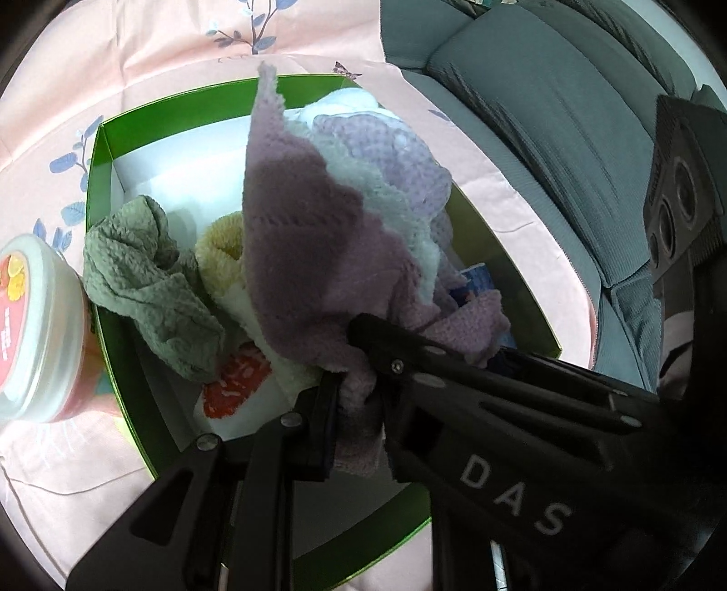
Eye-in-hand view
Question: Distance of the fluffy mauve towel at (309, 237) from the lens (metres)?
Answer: 0.08 metres

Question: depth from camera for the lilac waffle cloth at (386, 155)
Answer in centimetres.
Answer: 10 centimetres

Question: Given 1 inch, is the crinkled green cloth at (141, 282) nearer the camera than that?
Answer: No

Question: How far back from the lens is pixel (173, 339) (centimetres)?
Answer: 9 centimetres

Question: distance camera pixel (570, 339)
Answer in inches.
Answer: 11 inches

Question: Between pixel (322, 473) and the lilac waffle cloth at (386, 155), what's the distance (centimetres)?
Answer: 11 centimetres

